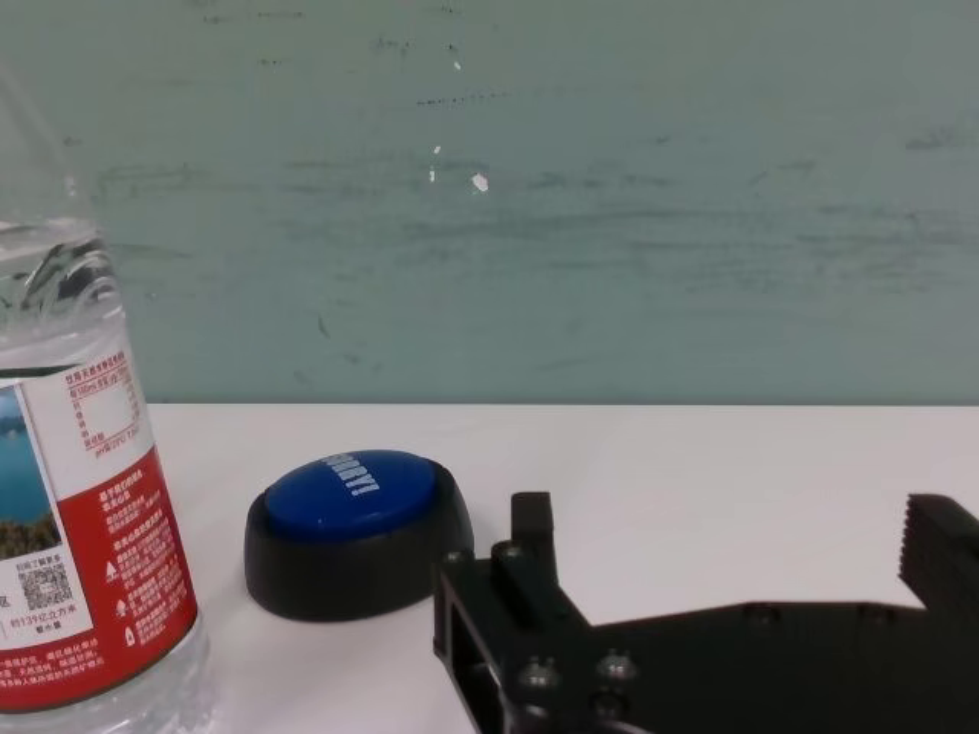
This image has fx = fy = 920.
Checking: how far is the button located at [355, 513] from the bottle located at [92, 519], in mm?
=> approx. 109 mm
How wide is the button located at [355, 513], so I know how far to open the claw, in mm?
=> approx. 83 mm
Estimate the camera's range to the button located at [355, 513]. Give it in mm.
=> approx. 325 mm
